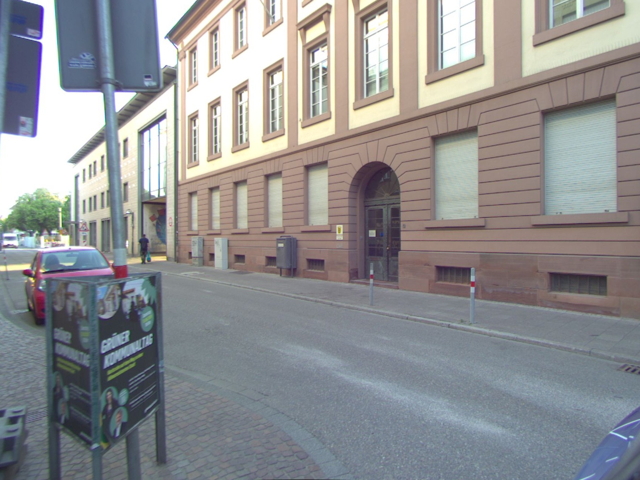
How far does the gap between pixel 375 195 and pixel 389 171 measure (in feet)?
3.69

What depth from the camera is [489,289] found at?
9.46m

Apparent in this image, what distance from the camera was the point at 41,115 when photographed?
2607mm

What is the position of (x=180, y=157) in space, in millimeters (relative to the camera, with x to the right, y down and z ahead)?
(-8554, -4891, 23862)

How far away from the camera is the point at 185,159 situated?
2315 centimetres

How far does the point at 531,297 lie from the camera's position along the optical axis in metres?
8.88

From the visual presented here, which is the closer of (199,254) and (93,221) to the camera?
(199,254)

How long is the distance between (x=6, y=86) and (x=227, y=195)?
17.0 meters

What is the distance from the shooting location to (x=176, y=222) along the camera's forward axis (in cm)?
2453

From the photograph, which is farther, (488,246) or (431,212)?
(431,212)

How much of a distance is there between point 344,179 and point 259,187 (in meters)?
5.19

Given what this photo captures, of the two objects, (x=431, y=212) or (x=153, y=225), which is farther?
(x=153, y=225)

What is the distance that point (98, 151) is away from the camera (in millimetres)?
40304

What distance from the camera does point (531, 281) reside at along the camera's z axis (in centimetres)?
884

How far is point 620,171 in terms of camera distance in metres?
7.72

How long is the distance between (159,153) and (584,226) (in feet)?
85.2

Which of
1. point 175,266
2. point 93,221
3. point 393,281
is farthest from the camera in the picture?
point 93,221

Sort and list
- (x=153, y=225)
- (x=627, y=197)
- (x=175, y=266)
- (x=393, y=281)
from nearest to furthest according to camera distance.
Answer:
(x=627, y=197) < (x=393, y=281) < (x=175, y=266) < (x=153, y=225)

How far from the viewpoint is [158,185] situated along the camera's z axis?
27.3m

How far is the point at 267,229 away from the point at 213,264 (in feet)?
17.6

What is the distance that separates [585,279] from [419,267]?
3770mm

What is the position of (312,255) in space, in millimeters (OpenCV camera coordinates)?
(-276, 546, 14382)

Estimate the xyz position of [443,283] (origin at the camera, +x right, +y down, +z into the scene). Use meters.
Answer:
(3.19, 1.07, 10.44)
